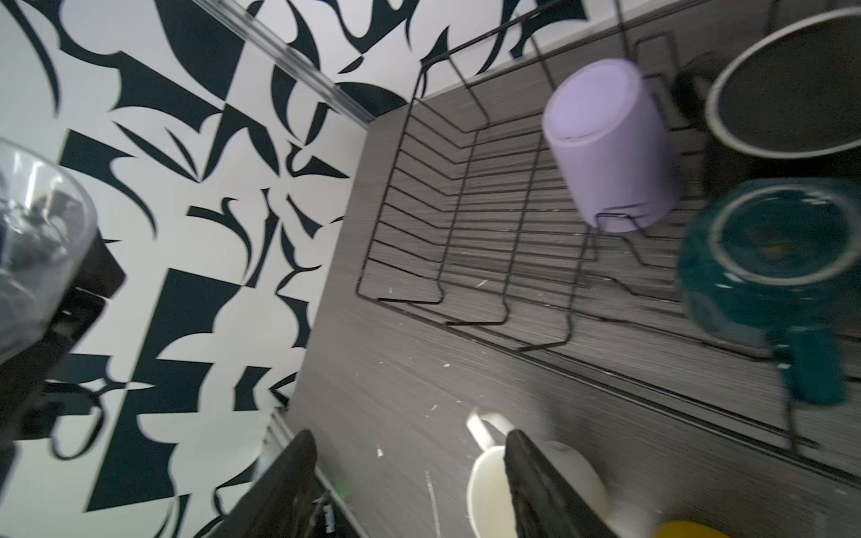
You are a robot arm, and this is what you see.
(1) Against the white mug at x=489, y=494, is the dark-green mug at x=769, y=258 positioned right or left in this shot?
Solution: Right
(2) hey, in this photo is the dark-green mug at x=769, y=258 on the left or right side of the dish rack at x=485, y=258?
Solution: Right
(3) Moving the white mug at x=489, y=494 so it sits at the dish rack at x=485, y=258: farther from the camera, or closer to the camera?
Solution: Farther
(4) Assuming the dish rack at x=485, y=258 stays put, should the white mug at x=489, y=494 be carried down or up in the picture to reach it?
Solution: Up
